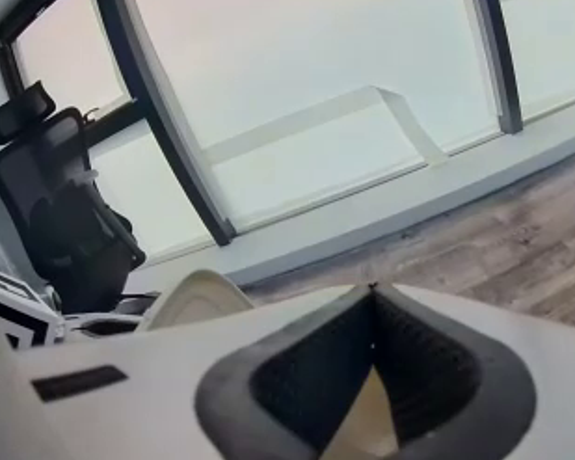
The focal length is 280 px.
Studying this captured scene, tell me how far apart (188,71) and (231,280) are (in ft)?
3.23

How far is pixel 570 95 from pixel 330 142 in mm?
1491

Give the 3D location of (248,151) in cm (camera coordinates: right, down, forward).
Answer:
(-20.5, -37.8, 139.7)

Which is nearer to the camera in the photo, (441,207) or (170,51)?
(441,207)

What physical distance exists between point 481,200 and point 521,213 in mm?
200

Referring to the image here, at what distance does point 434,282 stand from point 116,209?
170.1 centimetres

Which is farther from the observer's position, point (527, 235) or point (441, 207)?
point (441, 207)

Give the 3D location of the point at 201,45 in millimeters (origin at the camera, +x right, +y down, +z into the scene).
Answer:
(-446, -807, 1140)

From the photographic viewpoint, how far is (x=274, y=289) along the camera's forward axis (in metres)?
1.24

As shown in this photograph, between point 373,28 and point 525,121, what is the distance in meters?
0.99

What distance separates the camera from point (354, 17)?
97.5 centimetres

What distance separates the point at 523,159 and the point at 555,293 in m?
0.67

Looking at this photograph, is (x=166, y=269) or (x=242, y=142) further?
(x=166, y=269)

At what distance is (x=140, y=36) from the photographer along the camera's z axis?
1.13 meters

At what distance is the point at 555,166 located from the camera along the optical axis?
859 mm

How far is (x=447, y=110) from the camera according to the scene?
3.754 feet

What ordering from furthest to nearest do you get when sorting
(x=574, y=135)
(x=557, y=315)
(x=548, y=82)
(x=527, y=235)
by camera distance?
(x=548, y=82) → (x=574, y=135) → (x=527, y=235) → (x=557, y=315)

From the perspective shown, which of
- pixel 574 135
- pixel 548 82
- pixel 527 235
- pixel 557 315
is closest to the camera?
pixel 557 315

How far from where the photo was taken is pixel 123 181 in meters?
1.55

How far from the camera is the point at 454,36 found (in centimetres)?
93.4

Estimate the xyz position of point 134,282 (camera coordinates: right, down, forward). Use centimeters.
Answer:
(-89.8, 33.2, 171.1)

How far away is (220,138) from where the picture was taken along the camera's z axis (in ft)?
4.52

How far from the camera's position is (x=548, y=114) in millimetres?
1015
